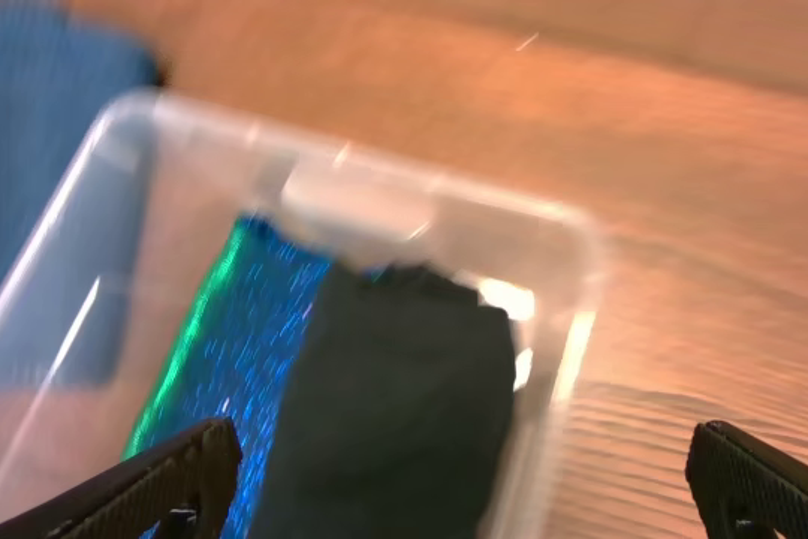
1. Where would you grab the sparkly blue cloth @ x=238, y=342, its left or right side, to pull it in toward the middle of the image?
right
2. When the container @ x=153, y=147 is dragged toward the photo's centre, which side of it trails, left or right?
left
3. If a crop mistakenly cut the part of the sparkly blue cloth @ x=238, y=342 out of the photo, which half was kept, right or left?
right
